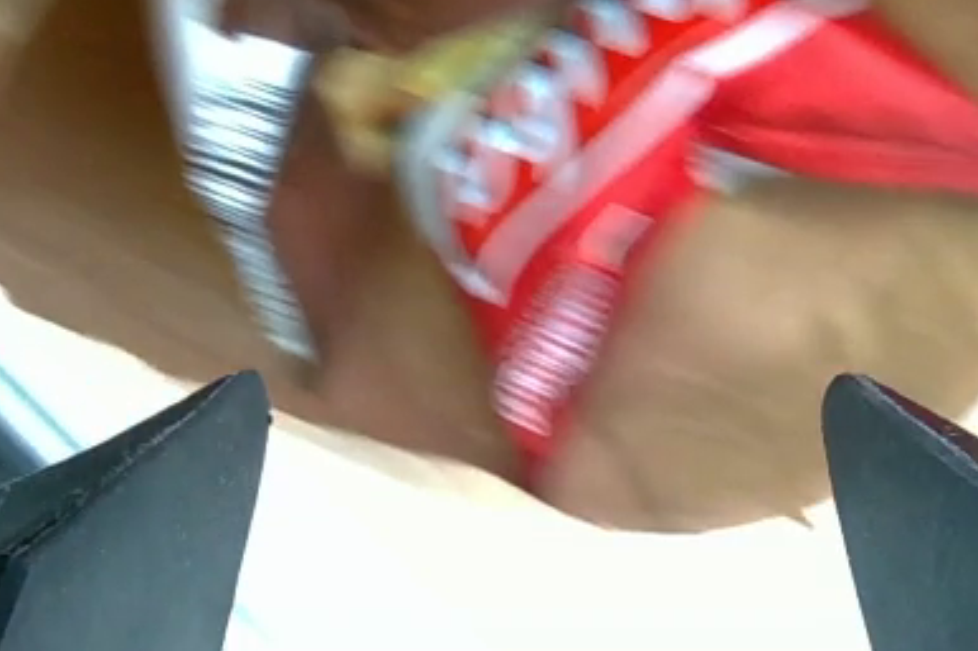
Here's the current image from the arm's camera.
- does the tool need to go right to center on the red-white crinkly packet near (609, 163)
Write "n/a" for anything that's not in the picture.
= yes
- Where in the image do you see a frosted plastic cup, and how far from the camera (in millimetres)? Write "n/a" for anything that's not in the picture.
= n/a
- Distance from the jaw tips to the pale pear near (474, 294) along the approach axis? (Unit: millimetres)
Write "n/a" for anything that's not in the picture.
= n/a
